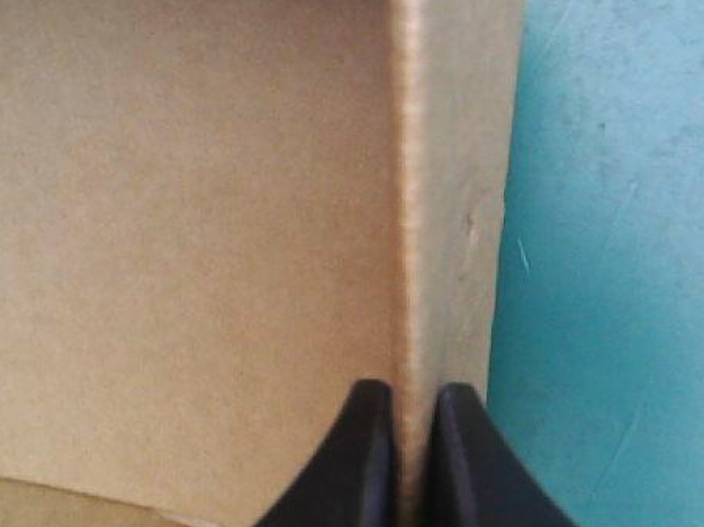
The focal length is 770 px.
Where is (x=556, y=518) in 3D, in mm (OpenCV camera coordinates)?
(22, 27, 82)

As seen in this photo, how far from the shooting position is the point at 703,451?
20.8 centimetres

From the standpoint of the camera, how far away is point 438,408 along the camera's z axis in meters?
0.109

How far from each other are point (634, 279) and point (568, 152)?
1.57 inches

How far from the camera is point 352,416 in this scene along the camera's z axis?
0.347ft

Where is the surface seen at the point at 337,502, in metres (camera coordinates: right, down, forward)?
(-0.002, 0.026, 0.085)

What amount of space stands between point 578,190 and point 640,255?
0.025 metres

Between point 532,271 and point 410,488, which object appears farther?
point 532,271

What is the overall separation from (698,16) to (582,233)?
0.066 m

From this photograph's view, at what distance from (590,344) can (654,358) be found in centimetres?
1.7

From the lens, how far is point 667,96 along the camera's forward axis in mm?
205

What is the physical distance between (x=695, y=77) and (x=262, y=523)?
177 mm

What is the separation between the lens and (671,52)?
0.204m

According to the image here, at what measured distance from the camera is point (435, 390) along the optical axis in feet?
0.362

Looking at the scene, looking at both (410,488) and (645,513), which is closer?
(410,488)

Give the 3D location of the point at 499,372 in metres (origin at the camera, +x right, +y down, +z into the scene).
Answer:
(0.043, 0.032, 0.224)

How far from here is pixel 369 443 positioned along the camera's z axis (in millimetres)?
98

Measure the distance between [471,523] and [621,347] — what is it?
14.7 centimetres

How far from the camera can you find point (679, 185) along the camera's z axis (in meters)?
0.206

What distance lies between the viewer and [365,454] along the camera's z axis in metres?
0.096
